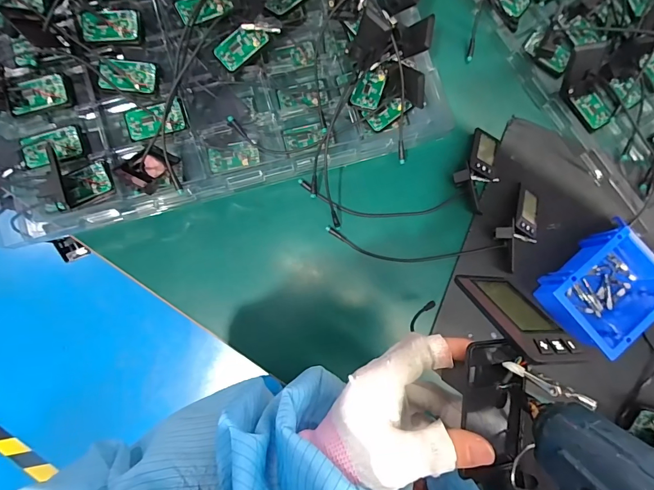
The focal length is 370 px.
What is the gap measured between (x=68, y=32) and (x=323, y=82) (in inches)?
13.97

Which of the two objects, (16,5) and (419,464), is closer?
(419,464)

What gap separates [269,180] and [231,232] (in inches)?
3.82

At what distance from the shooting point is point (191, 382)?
126.4 cm

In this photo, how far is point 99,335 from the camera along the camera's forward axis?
128.2cm

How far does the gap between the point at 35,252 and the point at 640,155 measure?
182.3 centimetres

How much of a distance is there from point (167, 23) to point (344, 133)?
12.01 inches

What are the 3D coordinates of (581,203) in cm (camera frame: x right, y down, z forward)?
(40.2, -6.5, 56.7)

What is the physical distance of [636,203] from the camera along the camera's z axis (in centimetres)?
55.9

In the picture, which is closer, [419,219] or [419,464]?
[419,464]

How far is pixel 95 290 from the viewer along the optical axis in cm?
134.2

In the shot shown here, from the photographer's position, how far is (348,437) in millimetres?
207

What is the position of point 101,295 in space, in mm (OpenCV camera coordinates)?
(-802, 179, 1332)

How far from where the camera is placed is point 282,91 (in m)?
0.57

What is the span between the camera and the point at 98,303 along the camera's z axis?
4.354 ft

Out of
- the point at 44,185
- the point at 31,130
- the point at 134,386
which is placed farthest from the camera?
the point at 134,386

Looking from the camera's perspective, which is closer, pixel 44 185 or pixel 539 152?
pixel 44 185

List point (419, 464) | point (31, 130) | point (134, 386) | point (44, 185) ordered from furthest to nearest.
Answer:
point (134, 386) → point (31, 130) → point (44, 185) → point (419, 464)

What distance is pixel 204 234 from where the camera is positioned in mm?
564

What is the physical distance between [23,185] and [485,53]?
717 millimetres

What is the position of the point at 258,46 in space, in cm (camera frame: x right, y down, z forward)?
(-9.7, -28.3, 52.4)

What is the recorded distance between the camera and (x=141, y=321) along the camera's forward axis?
4.343 feet

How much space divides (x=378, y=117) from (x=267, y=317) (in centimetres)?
34.8
